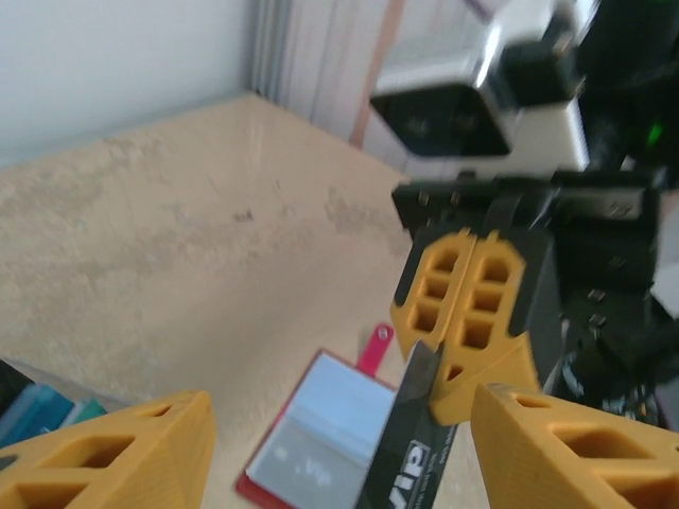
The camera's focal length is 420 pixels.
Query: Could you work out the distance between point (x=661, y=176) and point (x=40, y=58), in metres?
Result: 0.75 metres
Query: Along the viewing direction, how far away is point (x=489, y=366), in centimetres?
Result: 13 centimetres
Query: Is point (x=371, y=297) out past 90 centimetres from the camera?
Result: No
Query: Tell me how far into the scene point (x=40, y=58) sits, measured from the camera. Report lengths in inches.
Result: 23 inches
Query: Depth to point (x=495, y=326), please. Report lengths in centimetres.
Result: 13 centimetres
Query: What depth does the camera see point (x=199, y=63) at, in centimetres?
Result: 83 centimetres
